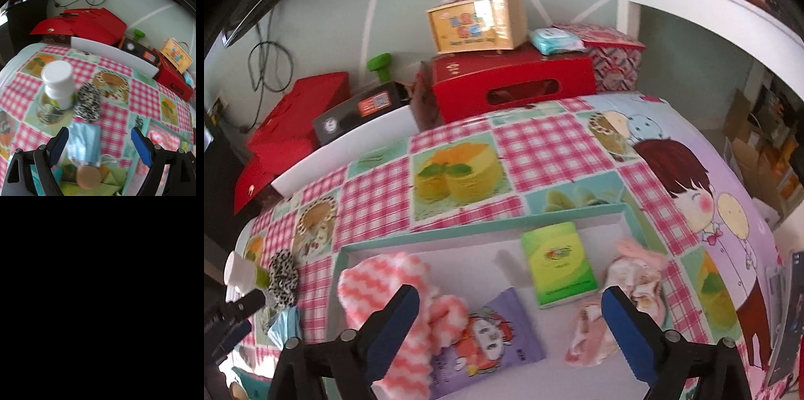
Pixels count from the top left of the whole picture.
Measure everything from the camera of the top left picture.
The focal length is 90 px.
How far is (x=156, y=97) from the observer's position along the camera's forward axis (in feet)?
0.928

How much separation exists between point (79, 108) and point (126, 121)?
0.389ft

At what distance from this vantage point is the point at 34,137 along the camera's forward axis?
0.504ft

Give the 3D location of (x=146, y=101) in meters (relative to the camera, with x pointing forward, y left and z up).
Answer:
(0.264, -0.153, -0.009)

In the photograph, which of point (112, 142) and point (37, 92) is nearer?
point (112, 142)

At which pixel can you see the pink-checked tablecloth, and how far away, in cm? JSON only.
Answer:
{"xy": [114, 120], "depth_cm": 21.4}

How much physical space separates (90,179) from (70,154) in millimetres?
63

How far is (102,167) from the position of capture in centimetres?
15.1

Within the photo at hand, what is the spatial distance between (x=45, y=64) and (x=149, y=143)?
0.331 metres

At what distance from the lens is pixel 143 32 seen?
1.449ft

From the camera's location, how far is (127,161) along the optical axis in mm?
166

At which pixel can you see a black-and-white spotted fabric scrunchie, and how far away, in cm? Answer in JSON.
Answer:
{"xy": [88, 104], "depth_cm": 18.3}

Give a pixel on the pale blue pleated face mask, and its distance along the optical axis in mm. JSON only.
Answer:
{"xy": [84, 143], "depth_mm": 155}

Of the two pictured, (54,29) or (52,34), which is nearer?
(54,29)

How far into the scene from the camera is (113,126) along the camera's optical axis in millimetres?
205

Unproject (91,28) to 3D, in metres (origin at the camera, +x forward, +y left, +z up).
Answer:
(0.292, 0.027, 0.277)

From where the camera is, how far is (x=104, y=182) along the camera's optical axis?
128 millimetres

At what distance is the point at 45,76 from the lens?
0.119m

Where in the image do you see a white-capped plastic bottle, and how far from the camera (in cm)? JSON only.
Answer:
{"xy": [59, 84], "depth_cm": 12.5}

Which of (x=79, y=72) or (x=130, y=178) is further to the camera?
(x=79, y=72)

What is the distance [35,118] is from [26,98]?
6.3 cm
